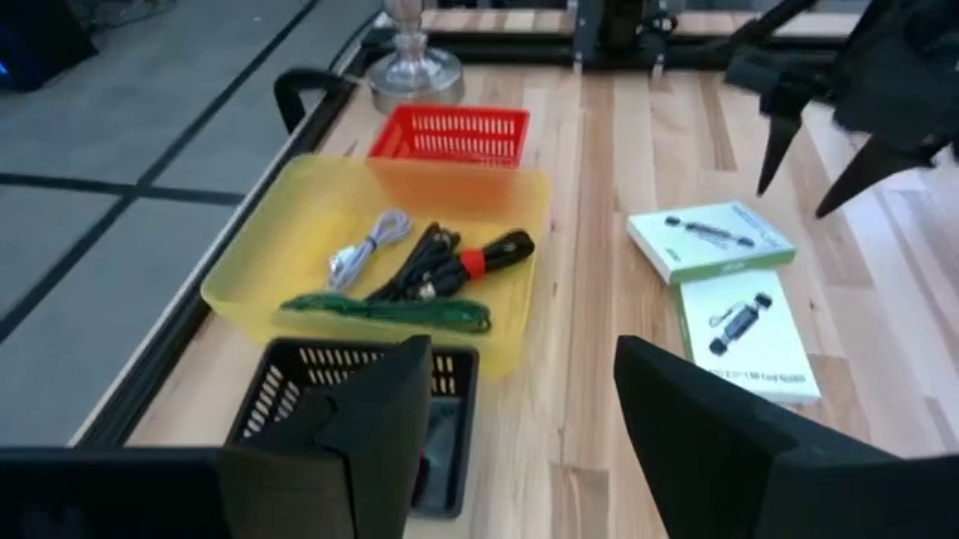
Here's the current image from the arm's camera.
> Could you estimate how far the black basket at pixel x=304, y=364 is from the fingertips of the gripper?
roughly 12 inches
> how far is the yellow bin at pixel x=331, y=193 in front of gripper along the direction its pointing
roughly 16 inches
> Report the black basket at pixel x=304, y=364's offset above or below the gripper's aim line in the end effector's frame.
down by 5 inches
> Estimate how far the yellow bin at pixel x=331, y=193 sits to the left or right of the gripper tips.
left by 7 inches
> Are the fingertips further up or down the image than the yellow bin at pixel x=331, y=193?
down
